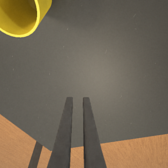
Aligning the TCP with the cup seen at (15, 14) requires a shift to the left.
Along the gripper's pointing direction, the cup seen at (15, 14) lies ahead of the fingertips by 15 cm.
